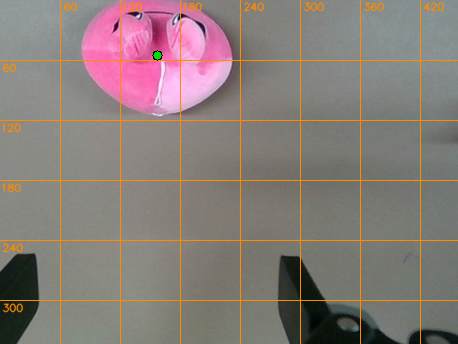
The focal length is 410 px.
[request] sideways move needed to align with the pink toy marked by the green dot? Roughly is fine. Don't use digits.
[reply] Left by two centimetres
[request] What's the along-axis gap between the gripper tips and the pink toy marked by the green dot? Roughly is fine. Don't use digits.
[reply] Thirty centimetres
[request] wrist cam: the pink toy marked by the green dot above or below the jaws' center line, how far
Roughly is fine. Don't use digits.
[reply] Up by eleven centimetres
